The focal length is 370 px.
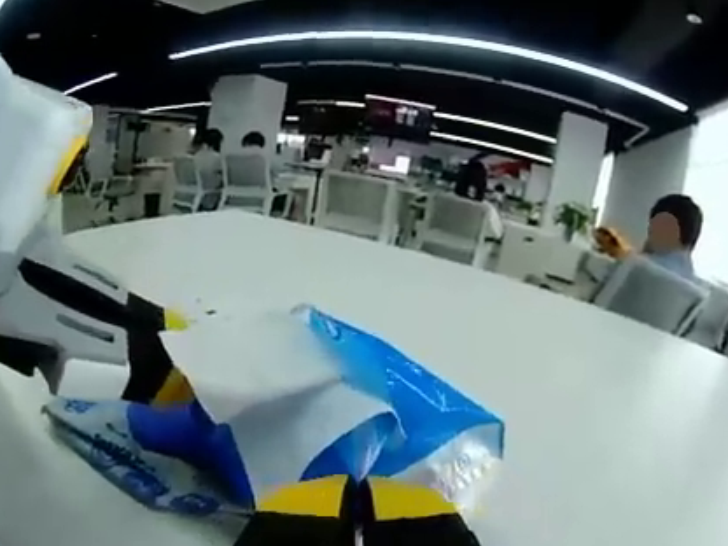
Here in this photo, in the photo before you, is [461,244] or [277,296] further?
[461,244]

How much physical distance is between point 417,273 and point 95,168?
482.2 centimetres

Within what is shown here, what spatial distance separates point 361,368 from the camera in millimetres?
158

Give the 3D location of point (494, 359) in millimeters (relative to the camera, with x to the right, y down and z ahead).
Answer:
(146, 94, 389)

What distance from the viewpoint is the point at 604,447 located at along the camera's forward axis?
0.251 metres

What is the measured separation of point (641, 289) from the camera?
1003 millimetres

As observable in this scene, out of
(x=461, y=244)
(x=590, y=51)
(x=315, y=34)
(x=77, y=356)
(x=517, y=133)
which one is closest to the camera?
(x=77, y=356)

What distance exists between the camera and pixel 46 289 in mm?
119

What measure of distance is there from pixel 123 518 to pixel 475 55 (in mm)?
5255

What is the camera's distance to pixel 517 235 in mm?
2858

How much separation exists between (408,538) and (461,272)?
2.424 feet

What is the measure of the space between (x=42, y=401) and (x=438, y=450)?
265mm

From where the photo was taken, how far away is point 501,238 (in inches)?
113.86

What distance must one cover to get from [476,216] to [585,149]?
3530 millimetres

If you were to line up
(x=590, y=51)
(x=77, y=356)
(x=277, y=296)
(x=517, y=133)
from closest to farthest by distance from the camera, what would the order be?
(x=77, y=356), (x=277, y=296), (x=590, y=51), (x=517, y=133)

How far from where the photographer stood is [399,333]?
1.349ft

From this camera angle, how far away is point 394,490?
0.310 ft

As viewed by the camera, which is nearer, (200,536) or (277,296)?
(200,536)

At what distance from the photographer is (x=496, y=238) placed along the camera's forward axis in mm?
2897

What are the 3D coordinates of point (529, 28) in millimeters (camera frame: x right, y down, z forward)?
(1803, -2711, 3115)

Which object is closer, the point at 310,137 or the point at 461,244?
the point at 461,244

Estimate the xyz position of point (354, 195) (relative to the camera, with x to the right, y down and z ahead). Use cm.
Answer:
(-6.3, -54.8, 257.4)

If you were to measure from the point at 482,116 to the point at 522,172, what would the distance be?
1066mm
